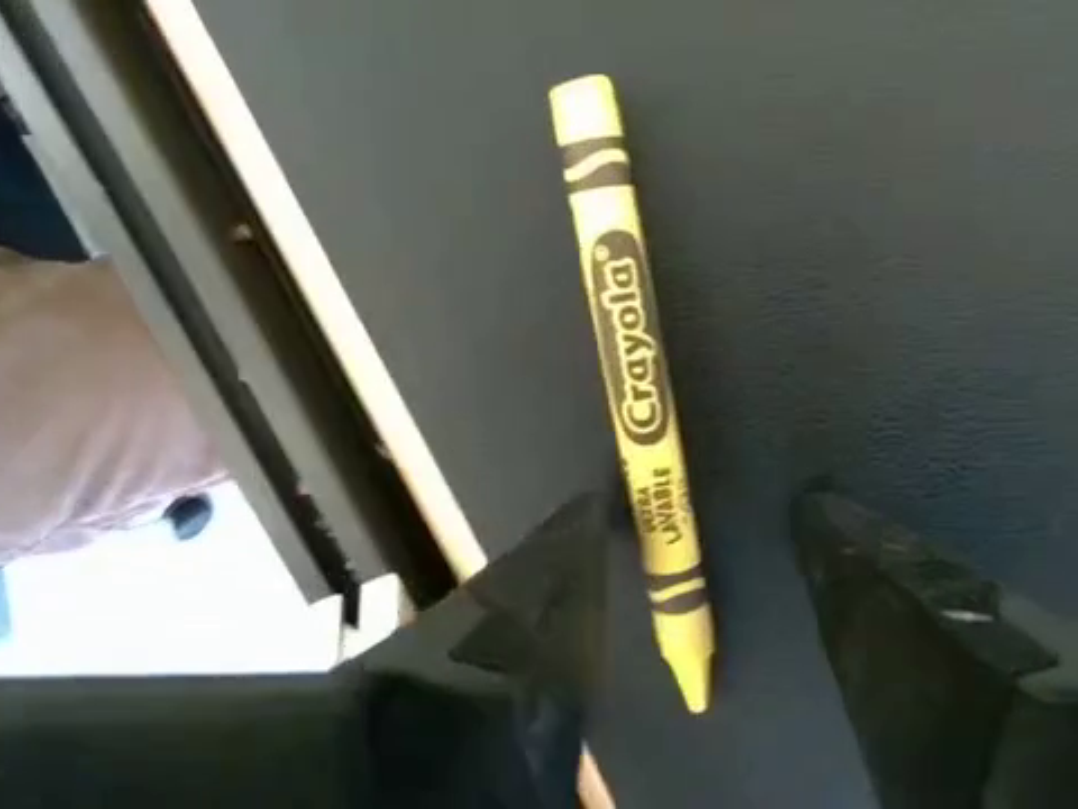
Operator: Length of the yellow crayon (longest side)? Give it in cm. Round it. Leave out the unit.
Robot: 9
